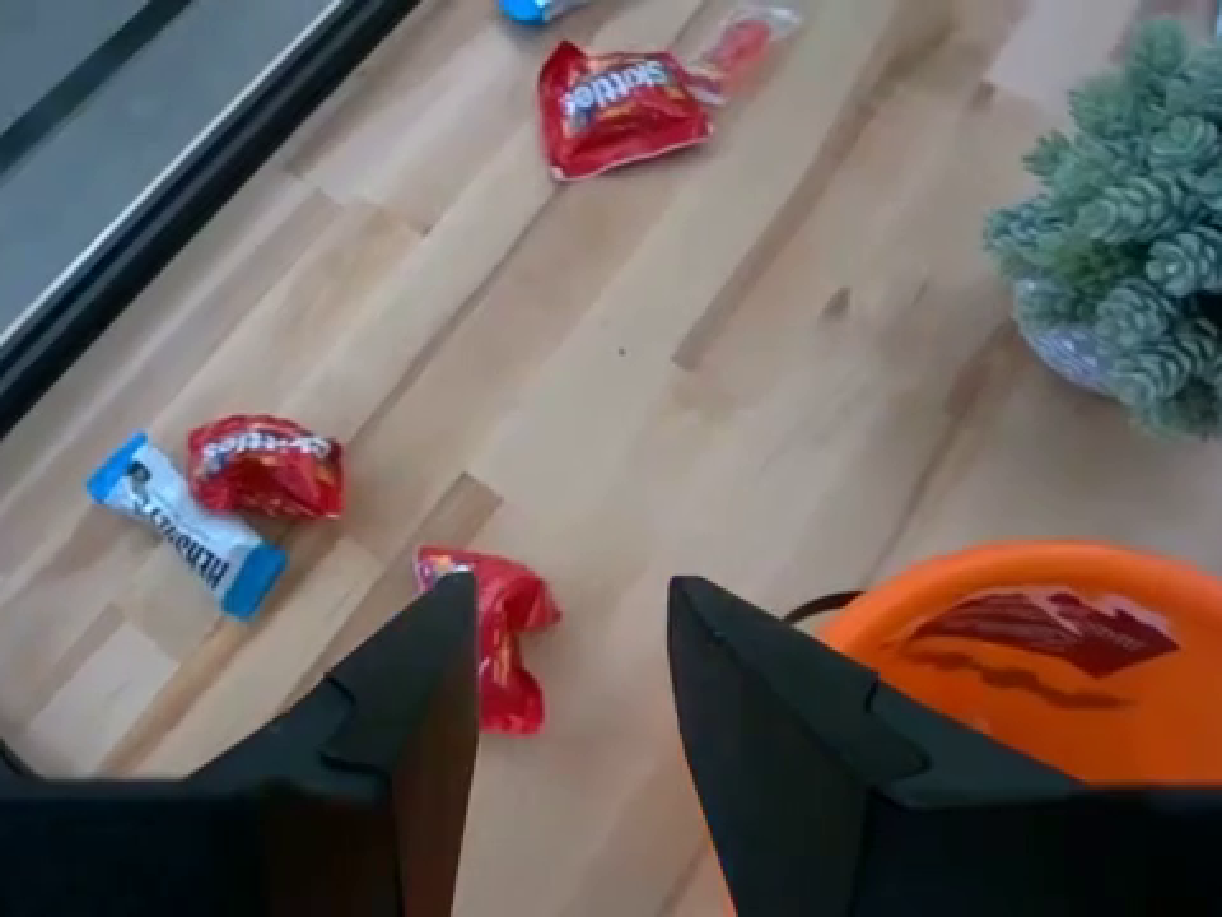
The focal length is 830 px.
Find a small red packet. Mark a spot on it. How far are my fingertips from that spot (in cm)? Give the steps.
Where the fingertips would meet: pixel (577, 610), depth ≈ 11.0 cm
Small red packet: pixel (500, 635), depth ≈ 30.9 cm
Forward = object depth − fingertip depth = 30.9 − 11.0 = 19.9 cm
Right of the fingertips ≈ -1.0 cm
Down from the fingertips ≈ 4.4 cm
Total distance = √(forward² + right² + down²) = √(19.9² + (-1.0)² + 4.4²) = 20.4 cm
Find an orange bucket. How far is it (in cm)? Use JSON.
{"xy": [1057, 666], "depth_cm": 24.9}
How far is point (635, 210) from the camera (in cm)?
39.8
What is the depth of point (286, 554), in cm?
35.2
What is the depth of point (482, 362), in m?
0.376
